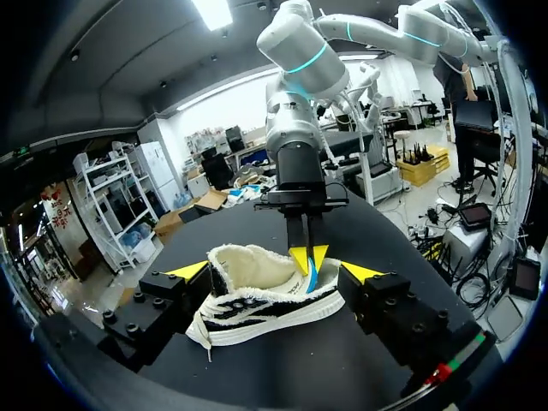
The shoe seen at <257, 295> sits 0.5 ft from the camera.
The range from the camera to the point at <398, 76> is 11.9 ft.
The direct distance between the shoe seen at <257, 295> and the point at <208, 175> works out to 11.8 ft.
From the lens, the point at <202, 116> is about 13.7 ft away.
Compared with the point at <361, 297>, the point at <297, 355> is farther from the lens by 0.3 ft.
